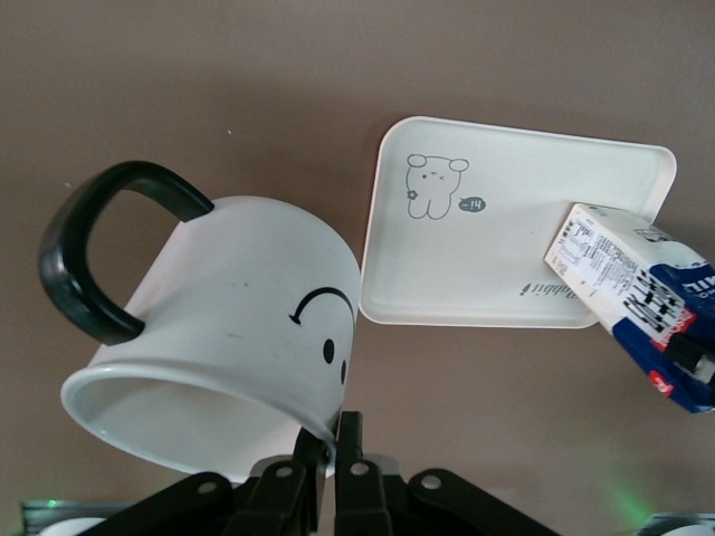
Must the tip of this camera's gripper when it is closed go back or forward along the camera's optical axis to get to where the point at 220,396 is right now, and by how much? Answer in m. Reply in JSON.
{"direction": "forward", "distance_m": 0.031}

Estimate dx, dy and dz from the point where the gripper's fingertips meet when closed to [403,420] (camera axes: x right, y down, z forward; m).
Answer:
(0.067, 0.132, 0.404)

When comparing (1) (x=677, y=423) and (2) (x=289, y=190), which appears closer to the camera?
(2) (x=289, y=190)

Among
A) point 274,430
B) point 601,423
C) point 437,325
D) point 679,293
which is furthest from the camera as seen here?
point 601,423

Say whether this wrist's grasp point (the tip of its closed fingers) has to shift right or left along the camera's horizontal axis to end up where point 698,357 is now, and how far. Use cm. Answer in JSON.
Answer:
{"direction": "right", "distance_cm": 25.9}

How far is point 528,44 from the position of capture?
1.184ft

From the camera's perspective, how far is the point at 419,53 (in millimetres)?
353

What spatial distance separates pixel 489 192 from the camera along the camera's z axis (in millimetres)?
422

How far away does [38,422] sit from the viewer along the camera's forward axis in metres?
0.488

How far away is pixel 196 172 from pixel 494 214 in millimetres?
286

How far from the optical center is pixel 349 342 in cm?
16.7

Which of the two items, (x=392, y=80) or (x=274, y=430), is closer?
(x=274, y=430)

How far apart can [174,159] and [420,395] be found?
390 mm

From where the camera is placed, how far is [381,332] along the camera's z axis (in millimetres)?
490

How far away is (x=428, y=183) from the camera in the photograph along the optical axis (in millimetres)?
409

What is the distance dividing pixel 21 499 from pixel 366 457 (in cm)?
63.8

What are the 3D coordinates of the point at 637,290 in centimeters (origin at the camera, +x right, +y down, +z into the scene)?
(22.7, 1.5, 35.2)

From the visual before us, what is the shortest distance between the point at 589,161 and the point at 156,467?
0.617m

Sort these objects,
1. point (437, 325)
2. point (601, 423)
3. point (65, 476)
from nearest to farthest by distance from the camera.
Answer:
point (437, 325) → point (65, 476) → point (601, 423)

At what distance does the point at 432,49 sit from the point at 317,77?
0.097m

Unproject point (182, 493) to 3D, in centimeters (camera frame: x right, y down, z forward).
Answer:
(-4.4, 5.4, 10.6)

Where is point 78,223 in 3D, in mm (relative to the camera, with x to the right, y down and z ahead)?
(-75, -13, 115)

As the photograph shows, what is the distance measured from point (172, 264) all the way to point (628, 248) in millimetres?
352

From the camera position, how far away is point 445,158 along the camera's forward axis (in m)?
0.398

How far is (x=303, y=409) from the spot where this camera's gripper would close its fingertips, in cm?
4.4

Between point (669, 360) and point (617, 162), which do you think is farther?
point (617, 162)

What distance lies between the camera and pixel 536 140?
40.1cm
